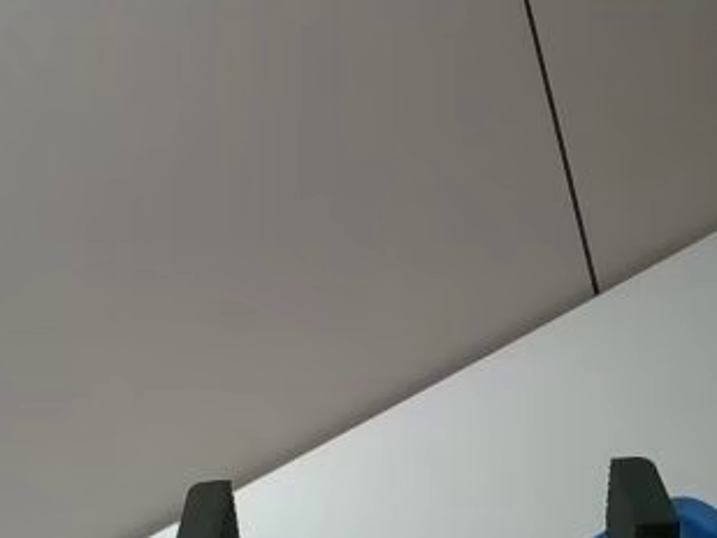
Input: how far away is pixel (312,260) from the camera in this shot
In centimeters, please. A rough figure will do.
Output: About 55 cm.
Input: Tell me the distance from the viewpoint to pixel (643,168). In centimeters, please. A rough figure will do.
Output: About 65 cm.
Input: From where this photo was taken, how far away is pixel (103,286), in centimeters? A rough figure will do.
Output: About 50 cm.
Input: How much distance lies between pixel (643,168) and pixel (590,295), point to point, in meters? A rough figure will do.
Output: About 0.10 m.
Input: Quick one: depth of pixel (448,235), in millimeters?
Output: About 593 mm.
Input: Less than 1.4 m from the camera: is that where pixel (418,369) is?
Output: Yes.
